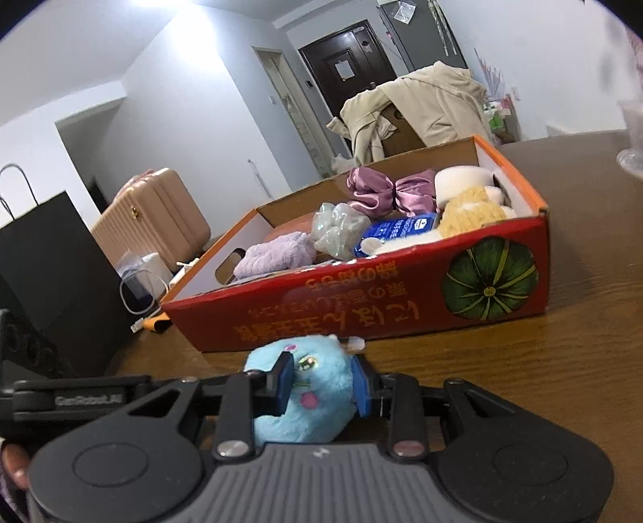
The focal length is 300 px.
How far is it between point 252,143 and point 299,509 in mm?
2954

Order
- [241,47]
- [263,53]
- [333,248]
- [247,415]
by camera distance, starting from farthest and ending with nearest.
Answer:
[263,53], [241,47], [333,248], [247,415]

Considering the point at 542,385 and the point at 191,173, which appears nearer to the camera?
the point at 542,385

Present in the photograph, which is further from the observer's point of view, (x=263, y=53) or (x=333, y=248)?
(x=263, y=53)

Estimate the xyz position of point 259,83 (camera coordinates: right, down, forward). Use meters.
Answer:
(-0.671, -2.191, 2.555)

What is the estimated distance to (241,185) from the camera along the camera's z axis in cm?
285.0

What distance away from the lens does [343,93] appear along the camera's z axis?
380.1cm

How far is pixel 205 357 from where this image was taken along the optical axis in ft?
0.963

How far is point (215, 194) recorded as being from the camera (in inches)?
117.52

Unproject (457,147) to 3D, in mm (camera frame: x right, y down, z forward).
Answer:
(156, -167, 294)

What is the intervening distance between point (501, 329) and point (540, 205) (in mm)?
81

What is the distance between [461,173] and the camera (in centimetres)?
23.7

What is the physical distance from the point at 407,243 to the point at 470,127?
0.872m

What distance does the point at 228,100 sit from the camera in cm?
228.7

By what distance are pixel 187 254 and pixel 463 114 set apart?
0.910 m

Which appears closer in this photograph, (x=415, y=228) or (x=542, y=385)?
(x=542, y=385)

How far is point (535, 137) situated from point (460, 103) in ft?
2.616

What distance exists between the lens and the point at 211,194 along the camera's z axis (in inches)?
117.61

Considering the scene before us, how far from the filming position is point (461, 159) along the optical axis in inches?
11.81

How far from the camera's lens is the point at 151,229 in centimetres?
56.0

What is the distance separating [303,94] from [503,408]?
4337 mm

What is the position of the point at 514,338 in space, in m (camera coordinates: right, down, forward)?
(0.116, 0.029, 0.152)

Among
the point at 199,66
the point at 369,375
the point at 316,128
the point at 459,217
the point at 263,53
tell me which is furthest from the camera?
the point at 316,128
